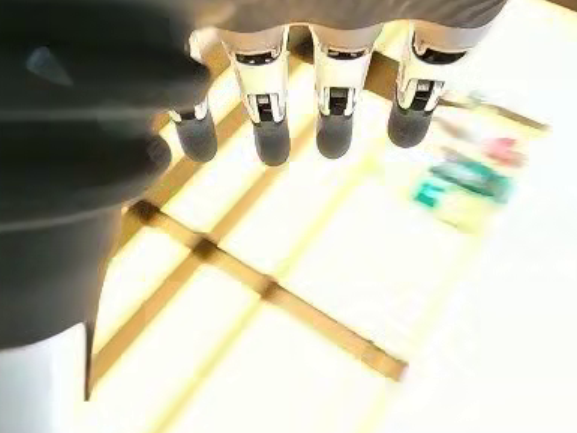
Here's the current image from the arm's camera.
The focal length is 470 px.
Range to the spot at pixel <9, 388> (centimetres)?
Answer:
6
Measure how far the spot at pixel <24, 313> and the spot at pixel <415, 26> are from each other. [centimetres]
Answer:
9
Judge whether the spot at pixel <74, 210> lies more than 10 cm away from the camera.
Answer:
no
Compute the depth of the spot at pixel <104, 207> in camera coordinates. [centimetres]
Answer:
6
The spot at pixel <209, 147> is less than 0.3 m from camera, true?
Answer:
yes
